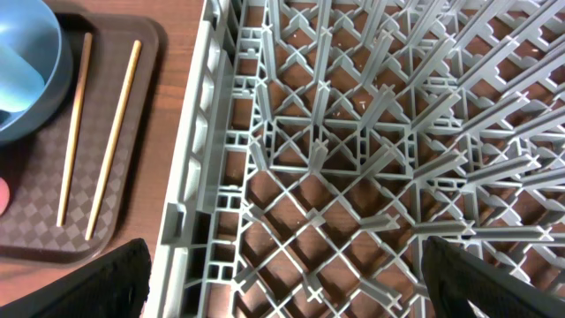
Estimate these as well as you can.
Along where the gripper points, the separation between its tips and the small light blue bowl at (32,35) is 0.311 meters.
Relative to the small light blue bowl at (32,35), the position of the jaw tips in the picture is lower.
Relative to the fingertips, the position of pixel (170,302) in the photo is lower.
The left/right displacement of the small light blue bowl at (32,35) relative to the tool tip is 0.311 meters to the left.
